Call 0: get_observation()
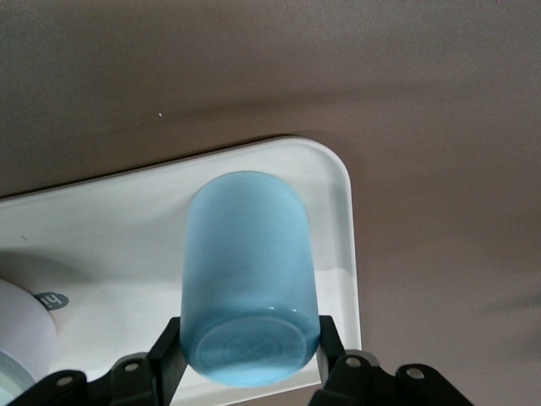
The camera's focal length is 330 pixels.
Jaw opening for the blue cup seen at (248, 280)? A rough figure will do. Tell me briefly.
roughly 57 mm

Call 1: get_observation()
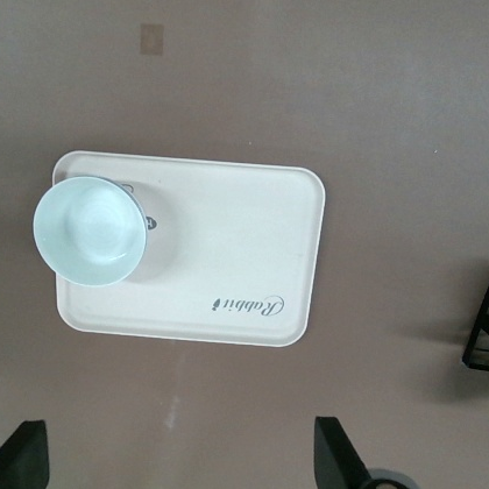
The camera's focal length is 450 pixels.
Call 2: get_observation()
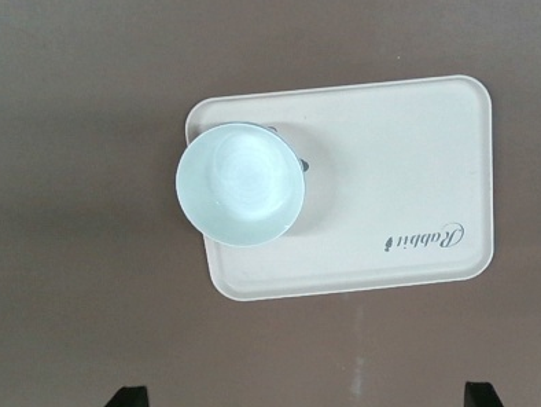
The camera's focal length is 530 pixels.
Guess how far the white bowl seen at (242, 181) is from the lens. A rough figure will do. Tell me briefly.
About 537 mm.

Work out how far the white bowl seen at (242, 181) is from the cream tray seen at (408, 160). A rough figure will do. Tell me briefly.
About 171 mm.

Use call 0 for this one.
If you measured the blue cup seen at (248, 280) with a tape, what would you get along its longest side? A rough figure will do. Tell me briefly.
Looks like 102 mm.

